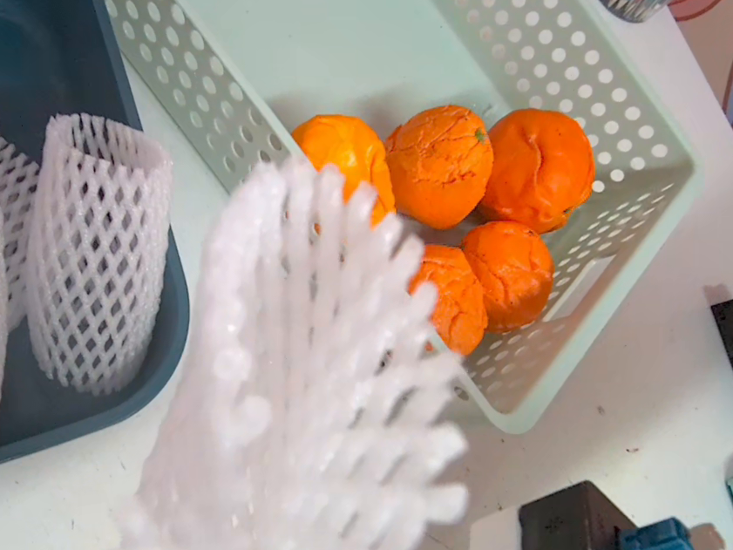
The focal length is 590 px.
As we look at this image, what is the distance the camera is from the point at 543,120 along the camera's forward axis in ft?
1.291

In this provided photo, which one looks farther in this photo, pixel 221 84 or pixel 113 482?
pixel 221 84

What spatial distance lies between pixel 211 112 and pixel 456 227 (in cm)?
18.7

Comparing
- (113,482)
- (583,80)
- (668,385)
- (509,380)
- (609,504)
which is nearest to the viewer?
(609,504)

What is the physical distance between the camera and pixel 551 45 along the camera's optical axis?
44.6 centimetres

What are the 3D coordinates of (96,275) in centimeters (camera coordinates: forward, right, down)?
(21.0, -10.4, 0.0)

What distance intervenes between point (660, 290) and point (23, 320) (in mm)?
467

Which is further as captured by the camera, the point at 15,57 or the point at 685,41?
the point at 685,41

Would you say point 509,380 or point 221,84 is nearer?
point 221,84

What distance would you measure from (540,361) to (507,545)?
13.3cm

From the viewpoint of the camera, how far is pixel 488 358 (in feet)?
1.193

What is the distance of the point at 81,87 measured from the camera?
11.36 inches

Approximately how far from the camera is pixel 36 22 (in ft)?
0.990

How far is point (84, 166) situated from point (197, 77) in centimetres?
11.4

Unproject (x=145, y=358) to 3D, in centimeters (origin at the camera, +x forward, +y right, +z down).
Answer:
(24.1, -9.7, 3.4)

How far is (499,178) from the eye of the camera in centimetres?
39.2

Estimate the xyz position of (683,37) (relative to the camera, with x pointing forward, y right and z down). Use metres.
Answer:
(0.648, 0.286, -0.204)

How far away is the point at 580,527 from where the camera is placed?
0.189m

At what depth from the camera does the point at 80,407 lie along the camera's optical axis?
23.3 cm

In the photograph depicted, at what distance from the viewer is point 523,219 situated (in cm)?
39.5

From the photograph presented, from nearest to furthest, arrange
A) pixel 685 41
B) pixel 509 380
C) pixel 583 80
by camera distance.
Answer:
pixel 509 380
pixel 583 80
pixel 685 41

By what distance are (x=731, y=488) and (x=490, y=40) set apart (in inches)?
14.04

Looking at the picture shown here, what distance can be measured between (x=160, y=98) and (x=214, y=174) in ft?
0.166
